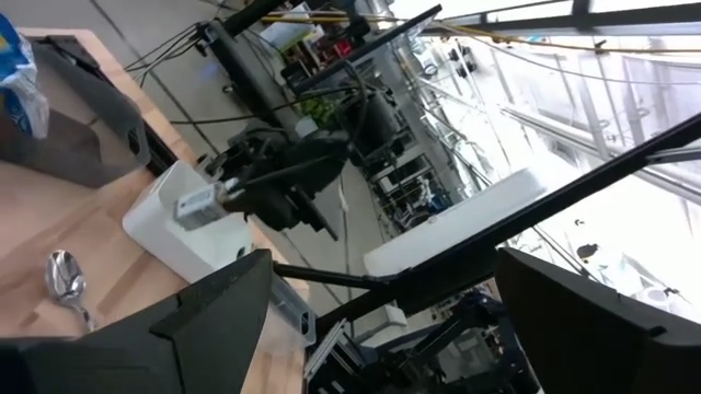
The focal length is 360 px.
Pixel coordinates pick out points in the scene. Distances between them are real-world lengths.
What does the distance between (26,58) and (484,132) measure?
4.838m

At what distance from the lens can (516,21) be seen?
2448mm

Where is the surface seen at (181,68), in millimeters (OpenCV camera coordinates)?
(-1458, -1118, 2981)

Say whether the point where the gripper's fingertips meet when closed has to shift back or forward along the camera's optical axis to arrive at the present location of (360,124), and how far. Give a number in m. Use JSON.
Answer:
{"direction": "forward", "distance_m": 0.336}

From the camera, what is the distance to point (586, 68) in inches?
125.39

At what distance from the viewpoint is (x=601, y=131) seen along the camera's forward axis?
10.724ft

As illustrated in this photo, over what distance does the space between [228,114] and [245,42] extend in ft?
7.780

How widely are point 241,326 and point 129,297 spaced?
0.478 meters

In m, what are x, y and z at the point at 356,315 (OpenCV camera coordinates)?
(0.006, 0.262, 0.805)

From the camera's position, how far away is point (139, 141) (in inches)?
21.08

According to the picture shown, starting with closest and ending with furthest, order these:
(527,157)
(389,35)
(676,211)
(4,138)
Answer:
(4,138) → (389,35) → (676,211) → (527,157)

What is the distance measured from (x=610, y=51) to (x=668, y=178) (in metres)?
1.118

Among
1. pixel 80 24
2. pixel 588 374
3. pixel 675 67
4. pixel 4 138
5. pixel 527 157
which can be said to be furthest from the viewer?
pixel 527 157

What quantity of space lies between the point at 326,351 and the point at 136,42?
8.990 feet

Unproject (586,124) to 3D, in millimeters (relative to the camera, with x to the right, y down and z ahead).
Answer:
(2310, -757, 3489)

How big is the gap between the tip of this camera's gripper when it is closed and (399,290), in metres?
0.701

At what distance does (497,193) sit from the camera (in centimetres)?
385.2

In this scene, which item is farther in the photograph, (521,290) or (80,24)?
(80,24)

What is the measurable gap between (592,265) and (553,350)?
15.343 feet

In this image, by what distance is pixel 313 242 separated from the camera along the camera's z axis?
3.402 metres

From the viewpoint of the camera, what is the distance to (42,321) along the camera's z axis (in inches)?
14.21

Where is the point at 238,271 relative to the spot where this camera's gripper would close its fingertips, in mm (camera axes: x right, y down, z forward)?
(-39, -1, -22)

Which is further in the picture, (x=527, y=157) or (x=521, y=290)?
(x=527, y=157)

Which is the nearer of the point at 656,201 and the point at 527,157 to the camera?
the point at 656,201

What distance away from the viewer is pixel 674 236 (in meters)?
3.236

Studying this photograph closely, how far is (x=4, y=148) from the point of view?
39.7 cm

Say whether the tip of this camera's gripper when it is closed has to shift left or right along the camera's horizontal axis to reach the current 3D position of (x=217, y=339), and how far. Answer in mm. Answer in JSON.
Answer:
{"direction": "left", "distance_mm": 38}
